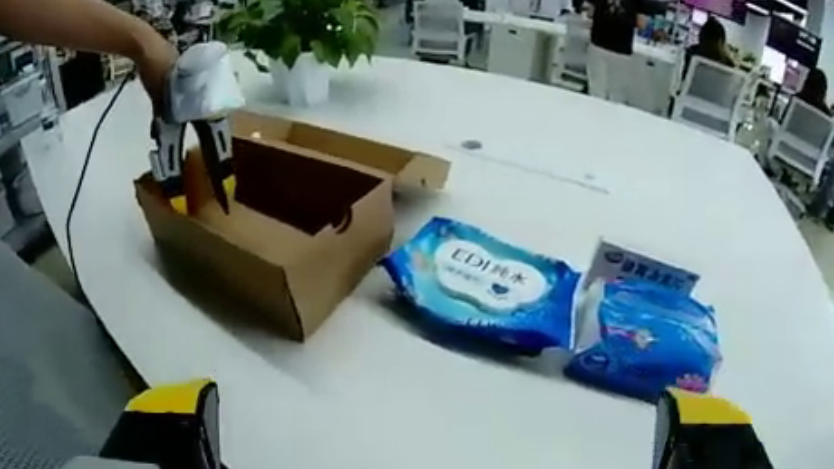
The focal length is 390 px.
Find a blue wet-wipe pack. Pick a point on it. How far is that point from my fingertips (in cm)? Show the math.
Where the fingertips would meet: pixel (467, 368), depth ≈ 12.8 cm
Blue wet-wipe pack: pixel (474, 285), depth ≈ 33.4 cm
Ahead = object depth − fingertip depth = 33.4 − 12.8 = 20.6 cm
Right of the fingertips ≈ 2.2 cm
Down from the fingertips ≈ 0.9 cm
Distance = √(ahead² + right² + down²) = √(20.6² + 2.2² + 0.9²) = 20.7 cm
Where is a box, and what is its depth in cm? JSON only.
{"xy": [300, 198], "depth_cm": 44.0}
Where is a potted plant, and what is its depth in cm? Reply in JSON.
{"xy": [303, 26], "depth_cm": 71.3}
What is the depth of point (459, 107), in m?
0.855
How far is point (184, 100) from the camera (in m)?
0.290
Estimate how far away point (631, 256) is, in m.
0.345
